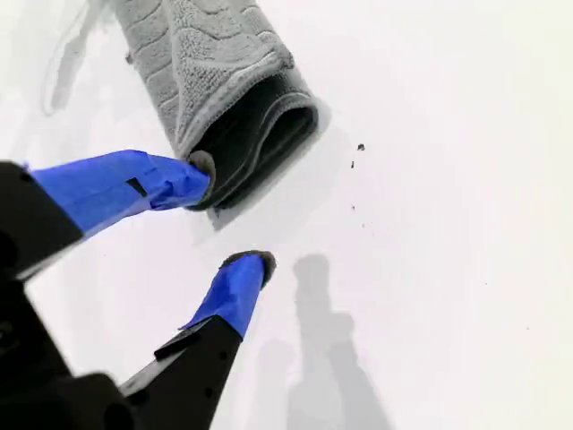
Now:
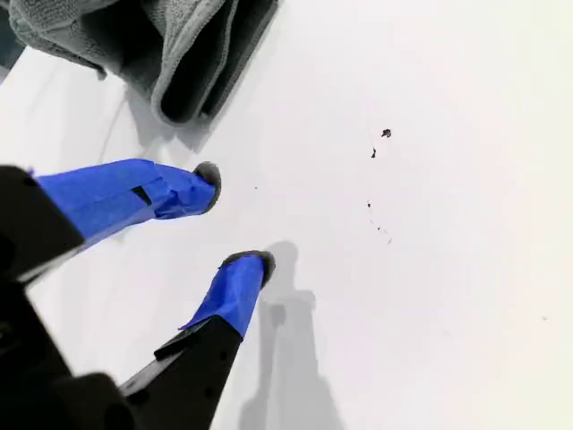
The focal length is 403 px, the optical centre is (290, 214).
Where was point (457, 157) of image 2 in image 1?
[432, 181]
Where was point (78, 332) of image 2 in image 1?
[117, 343]
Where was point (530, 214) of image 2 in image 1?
[487, 223]
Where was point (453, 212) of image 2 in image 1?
[433, 223]
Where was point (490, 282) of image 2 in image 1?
[463, 273]
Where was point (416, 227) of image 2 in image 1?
[407, 236]
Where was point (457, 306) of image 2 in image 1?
[442, 292]
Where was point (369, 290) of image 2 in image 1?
[376, 286]
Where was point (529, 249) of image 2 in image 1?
[488, 248]
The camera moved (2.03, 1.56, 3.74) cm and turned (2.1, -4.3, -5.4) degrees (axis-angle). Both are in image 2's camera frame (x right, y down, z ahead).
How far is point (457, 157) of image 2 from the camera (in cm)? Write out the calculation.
In image 1: (432, 181)
Lens distortion: small
Corrected for the turn = (432, 181) rotated by (-2.1, 4.3, 5.4) degrees = (469, 210)
Parallax in y = 210 - 157 = 53 px
Pixels from centre = 210 - 214 = -4 px
Depth = (focal length * move down - pixels from centre * move ahead) / parallax = (403 * 1.56 - (-4) * 3.74) / 53 = (628.68 - (-14.96)) / 53 = 643.64 / 53 = 12.1 cm
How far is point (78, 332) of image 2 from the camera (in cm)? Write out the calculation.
In image 1: (117, 343)
Lens distortion: small
Corrected for the turn = (117, 343) rotated by (-2.1, 4.3, 5.4) degrees = (138, 340)
Parallax in x = 138 - 78 = 60 px
Pixels from centre = 138 - 290 = -152 px
Depth = (focal length * move right - pixels from centre * move ahead) / parallax = (403 * 2.03 - (-152) * 3.74) / 60 = (818.09 - (-568.48)) / 60 = 1386.57 / 60 = 23.1 cm
